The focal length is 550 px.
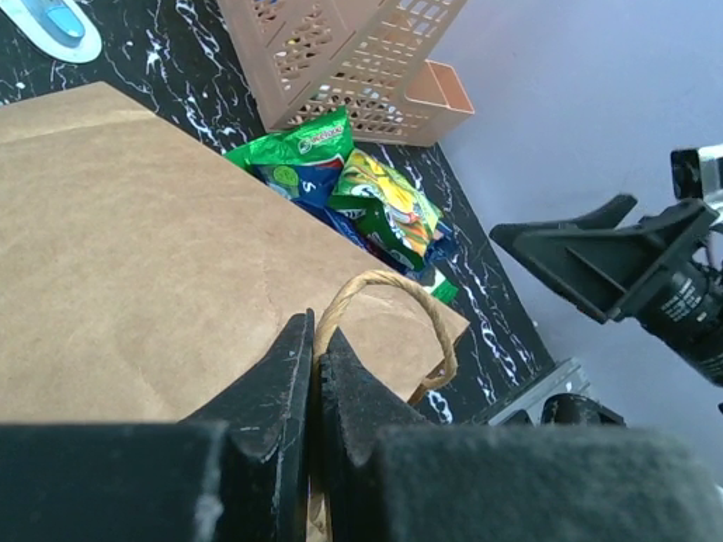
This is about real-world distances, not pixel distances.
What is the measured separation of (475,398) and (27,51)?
59.8 centimetres

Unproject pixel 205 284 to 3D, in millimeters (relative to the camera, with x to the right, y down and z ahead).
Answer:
(-64, 5, 223)

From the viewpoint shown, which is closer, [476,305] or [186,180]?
[186,180]

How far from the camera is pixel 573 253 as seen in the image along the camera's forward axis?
392mm

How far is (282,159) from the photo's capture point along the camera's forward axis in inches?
24.01

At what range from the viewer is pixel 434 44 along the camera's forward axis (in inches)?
23.20

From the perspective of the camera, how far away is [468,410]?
0.659m

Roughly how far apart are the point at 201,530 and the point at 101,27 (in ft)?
2.021

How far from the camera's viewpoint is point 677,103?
701 mm

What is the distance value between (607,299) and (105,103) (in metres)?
0.368

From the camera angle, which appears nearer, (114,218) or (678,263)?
(114,218)

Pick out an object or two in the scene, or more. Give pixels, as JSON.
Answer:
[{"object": "twisted handle", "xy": [448, 347]}]

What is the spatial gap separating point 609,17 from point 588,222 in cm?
41.5

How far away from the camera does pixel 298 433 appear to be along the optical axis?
0.259ft

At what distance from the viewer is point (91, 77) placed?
499 millimetres

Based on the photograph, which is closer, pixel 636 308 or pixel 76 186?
pixel 76 186

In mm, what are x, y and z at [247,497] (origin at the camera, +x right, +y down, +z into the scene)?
(-9, 18, 44)

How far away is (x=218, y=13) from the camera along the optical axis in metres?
0.658
